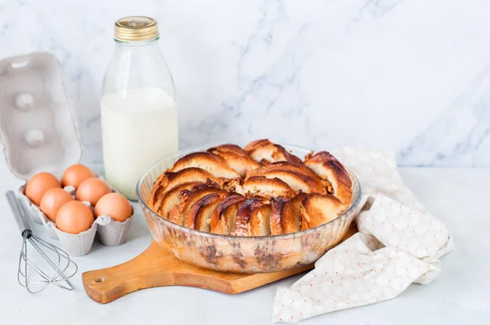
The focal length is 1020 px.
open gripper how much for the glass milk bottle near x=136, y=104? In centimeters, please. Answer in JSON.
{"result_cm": 10}
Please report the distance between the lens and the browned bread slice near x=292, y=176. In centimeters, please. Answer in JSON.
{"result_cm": 123}
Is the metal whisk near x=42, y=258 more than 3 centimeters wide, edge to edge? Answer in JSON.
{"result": true}
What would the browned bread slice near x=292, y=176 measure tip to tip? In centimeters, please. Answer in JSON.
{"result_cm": 9}
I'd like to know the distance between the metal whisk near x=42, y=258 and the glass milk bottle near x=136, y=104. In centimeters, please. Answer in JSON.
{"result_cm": 24}
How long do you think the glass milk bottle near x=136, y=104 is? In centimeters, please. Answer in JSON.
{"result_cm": 24}
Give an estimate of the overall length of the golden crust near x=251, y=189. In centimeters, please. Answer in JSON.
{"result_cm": 24}
